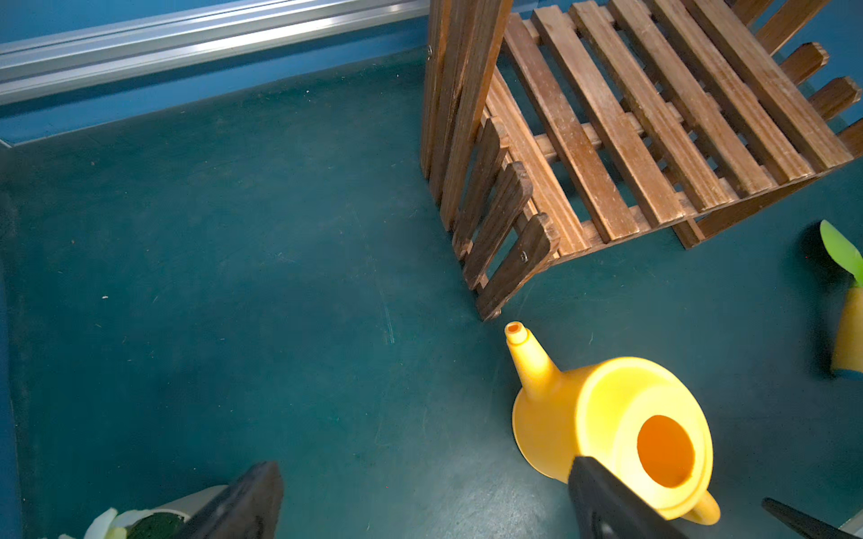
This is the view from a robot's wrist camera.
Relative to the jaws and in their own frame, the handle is 21 cm to the right, 15 cm down and 7 cm forward.
